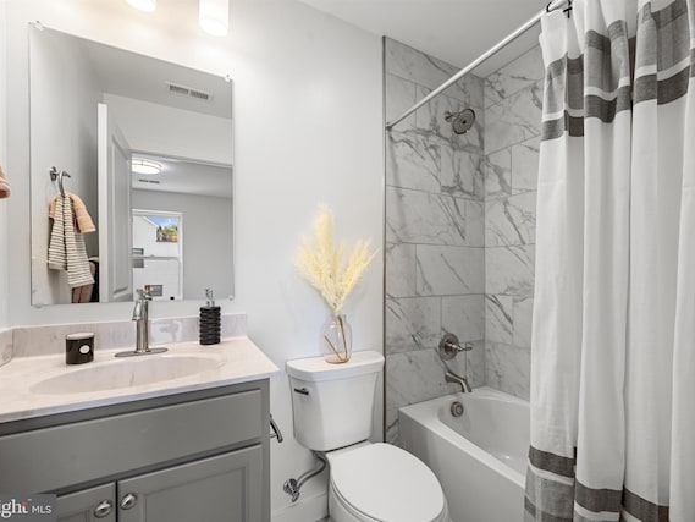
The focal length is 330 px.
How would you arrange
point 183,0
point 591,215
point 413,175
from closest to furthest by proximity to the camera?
1. point 591,215
2. point 183,0
3. point 413,175

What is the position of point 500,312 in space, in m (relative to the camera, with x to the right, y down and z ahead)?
(1.01, 0.34, 2.12)

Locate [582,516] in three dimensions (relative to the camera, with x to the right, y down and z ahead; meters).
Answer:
(0.60, 0.65, 0.81)

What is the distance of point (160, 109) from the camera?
1425 millimetres

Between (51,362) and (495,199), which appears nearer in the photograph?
(51,362)

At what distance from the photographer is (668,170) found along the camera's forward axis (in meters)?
0.75

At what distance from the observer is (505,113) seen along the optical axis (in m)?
2.11

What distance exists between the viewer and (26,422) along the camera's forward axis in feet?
2.54

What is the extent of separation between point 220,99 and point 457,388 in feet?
6.82

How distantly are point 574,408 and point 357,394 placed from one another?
873 millimetres

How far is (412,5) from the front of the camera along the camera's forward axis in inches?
65.0

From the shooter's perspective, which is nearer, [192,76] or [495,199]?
[192,76]

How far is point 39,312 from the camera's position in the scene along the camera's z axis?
1.22 m

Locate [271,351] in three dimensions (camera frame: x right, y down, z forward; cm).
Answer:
(-35, 43, 157)

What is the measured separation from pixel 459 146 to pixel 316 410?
1.81 meters

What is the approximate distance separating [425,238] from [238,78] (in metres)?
1.29

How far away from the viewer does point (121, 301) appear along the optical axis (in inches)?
52.6

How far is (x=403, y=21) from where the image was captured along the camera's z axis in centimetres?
176

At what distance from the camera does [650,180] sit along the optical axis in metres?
0.74

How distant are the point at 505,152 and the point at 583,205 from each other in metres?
1.34

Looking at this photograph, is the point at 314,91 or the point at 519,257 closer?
the point at 314,91

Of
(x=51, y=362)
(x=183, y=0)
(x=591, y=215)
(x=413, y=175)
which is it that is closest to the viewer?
(x=591, y=215)

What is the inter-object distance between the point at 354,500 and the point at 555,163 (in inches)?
50.4
